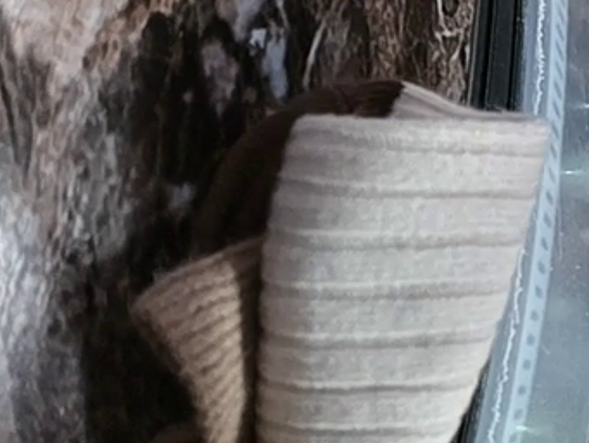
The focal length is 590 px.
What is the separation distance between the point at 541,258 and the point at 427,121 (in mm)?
201

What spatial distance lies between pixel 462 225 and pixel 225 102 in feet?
0.132

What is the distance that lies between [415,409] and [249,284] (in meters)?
0.026

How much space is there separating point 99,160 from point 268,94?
0.035m

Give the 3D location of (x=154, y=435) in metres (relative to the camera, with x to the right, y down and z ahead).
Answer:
(-0.020, 0.031, 0.080)

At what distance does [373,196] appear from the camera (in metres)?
0.069

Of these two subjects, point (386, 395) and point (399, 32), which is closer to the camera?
point (386, 395)

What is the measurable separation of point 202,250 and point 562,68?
251 mm

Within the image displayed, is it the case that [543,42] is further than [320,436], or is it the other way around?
[543,42]

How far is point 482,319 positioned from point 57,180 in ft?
0.181

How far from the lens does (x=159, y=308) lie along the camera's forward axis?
0.068 m

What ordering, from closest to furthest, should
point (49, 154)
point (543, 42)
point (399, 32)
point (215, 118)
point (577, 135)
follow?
1. point (49, 154)
2. point (215, 118)
3. point (399, 32)
4. point (543, 42)
5. point (577, 135)

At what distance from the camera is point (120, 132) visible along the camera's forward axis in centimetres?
7.3

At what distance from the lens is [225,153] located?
9.0cm

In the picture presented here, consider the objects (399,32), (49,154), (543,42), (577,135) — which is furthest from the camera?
(577,135)

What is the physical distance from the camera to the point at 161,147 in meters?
0.079

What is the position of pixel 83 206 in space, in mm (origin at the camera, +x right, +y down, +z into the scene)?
(-26, -2, 70)

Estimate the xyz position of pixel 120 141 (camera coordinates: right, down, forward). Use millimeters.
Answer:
(-22, -10, 74)

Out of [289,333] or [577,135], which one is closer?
[289,333]

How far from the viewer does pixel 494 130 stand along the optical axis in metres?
0.071

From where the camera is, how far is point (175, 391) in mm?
84

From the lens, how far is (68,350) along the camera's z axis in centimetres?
6.9

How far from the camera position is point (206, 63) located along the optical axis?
8.5 centimetres
